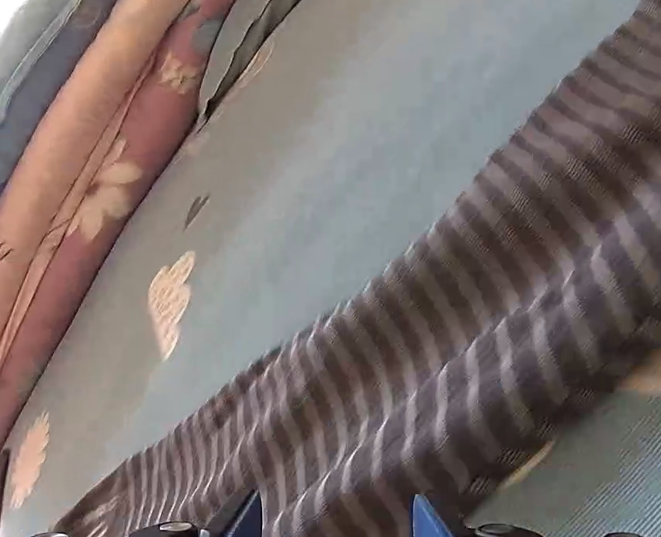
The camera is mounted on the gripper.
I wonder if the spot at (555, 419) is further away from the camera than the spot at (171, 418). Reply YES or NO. NO
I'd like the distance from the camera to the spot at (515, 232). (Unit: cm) about 21.4 cm
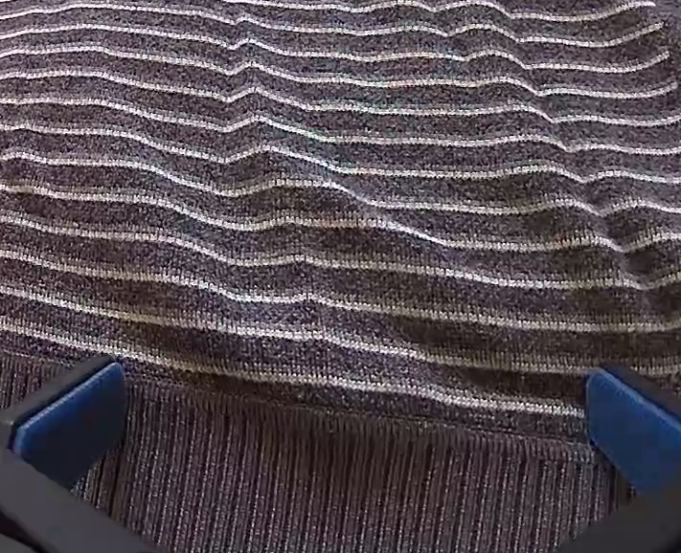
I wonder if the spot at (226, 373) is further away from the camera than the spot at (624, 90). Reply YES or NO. NO
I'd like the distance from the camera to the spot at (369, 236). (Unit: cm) about 16.2 cm
